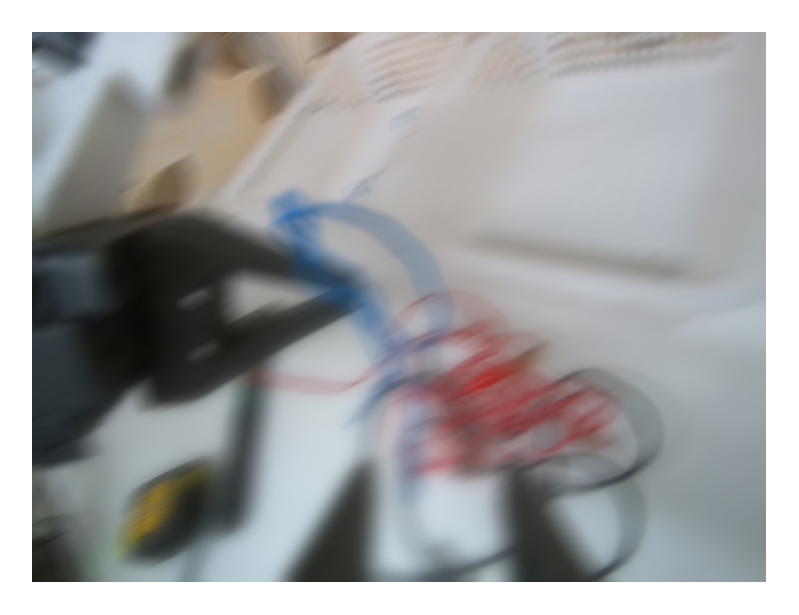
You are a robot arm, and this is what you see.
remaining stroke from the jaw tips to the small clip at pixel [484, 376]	0.144 metres
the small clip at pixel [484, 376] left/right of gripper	right
